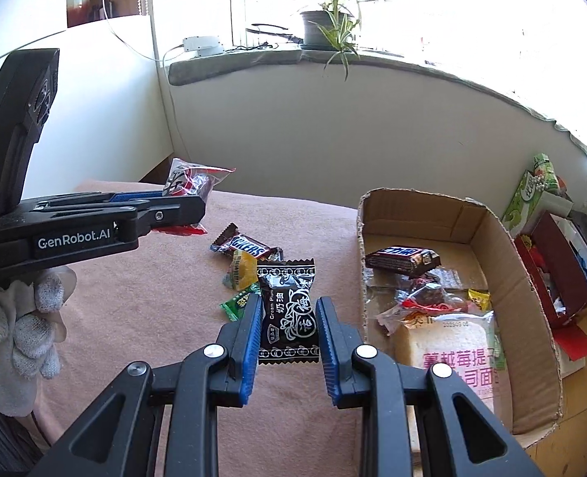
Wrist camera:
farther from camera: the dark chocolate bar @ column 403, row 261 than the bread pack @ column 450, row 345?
yes
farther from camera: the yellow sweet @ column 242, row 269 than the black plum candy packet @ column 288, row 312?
yes
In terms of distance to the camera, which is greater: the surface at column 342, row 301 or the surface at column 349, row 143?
the surface at column 349, row 143
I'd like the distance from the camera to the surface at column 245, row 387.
67 mm
